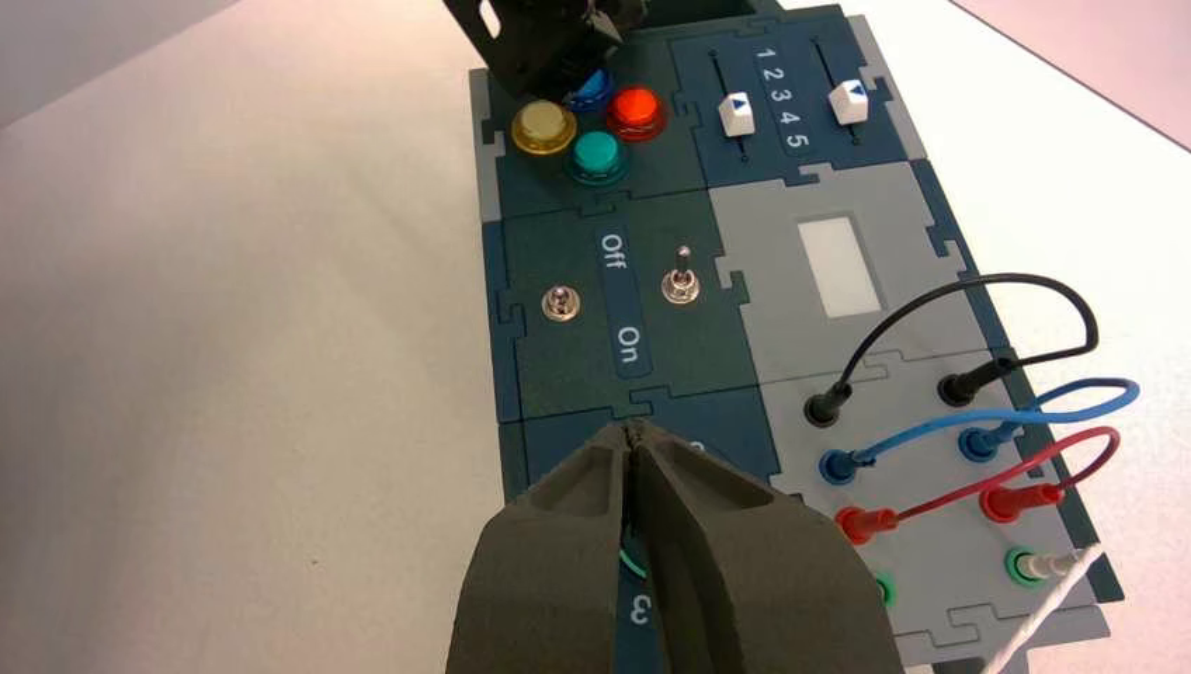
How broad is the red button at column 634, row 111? About 29 mm
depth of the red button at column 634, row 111 About 297 mm
